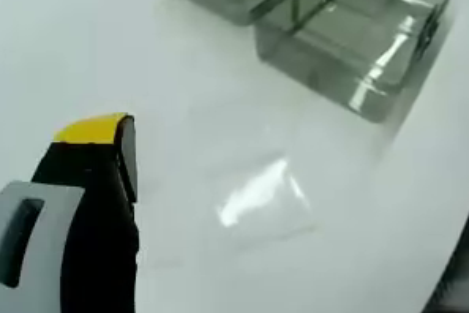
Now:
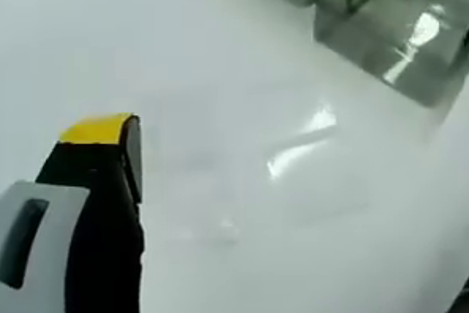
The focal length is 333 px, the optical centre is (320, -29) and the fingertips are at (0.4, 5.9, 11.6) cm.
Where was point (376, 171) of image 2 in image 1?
[324, 193]
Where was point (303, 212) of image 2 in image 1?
[251, 237]
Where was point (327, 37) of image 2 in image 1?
[271, 55]
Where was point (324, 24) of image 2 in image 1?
[268, 42]
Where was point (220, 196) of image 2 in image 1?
[170, 221]
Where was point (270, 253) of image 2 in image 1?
[222, 278]
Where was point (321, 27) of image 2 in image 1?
[264, 46]
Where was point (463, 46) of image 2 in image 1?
[414, 56]
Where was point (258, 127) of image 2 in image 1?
[203, 150]
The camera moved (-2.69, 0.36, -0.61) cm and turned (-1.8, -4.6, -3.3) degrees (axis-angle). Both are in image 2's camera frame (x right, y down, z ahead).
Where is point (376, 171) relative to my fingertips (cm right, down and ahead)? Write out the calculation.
Same point in image 1: (324, 193)
Lens distortion: too large to triangulate
Estimated depth ~ 17.7 cm
Right of the camera ~ 3.5 cm
Down from the camera ~ 12.4 cm
Offset = (right, down, depth) - fingertips = (3.5, 12.4, 17.7) - (0.4, 5.9, 11.6) = (3.1, 6.5, 6.1) cm
Is that point where the fingertips would close? no
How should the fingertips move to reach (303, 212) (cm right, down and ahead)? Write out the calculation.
Same point in image 1: (251, 237)
Lens distortion: too large to triangulate
Estimated depth ~ 15.2 cm
Right of the camera ~ -0.9 cm
Down from the camera ~ 13.6 cm
Offset = (right, down, depth) - fingertips = (-0.9, 13.6, 15.2) - (0.4, 5.9, 11.6) = (-1.3, 7.7, 3.6) cm
Is that point where the fingertips would close? no
